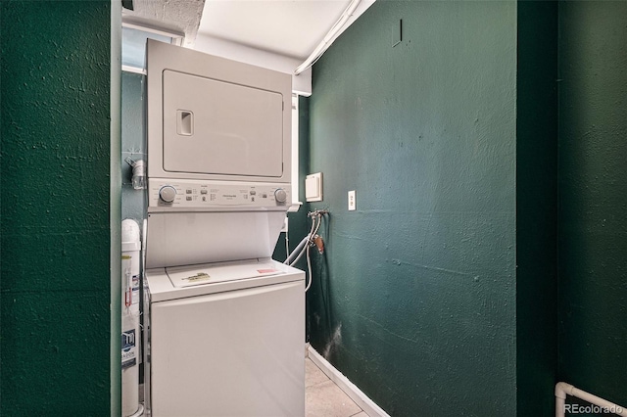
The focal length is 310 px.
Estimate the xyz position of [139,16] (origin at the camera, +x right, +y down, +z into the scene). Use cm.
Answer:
(-84, -93, 150)

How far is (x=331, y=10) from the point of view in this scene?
7.40ft

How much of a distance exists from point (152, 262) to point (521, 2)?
2172mm

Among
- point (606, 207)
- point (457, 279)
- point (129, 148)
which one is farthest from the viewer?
point (129, 148)

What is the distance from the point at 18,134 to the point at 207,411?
4.50ft

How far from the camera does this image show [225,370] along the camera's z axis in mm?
1527

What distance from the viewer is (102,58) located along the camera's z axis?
2.81 ft

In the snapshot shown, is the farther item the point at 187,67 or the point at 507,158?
the point at 187,67

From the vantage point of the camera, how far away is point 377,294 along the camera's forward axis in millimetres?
2109

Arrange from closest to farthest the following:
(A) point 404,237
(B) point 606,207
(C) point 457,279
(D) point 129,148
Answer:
1. (B) point 606,207
2. (C) point 457,279
3. (A) point 404,237
4. (D) point 129,148

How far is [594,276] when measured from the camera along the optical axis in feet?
4.16

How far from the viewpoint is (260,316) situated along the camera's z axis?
1.63 metres

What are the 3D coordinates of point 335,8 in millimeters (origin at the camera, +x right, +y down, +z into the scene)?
(159, -1449, 2236)

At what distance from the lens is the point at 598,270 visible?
4.11 ft

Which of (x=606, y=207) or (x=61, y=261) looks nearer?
(x=61, y=261)

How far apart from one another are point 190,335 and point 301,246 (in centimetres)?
151

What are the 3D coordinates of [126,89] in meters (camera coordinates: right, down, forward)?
(-1.48, -0.94, 2.45)

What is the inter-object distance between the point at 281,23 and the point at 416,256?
203 centimetres

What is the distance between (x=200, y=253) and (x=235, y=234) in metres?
0.23

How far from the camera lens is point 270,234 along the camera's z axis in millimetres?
2029

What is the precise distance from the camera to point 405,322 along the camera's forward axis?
6.13 feet

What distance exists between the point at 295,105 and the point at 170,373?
249 centimetres

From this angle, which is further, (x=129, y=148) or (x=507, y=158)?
(x=129, y=148)
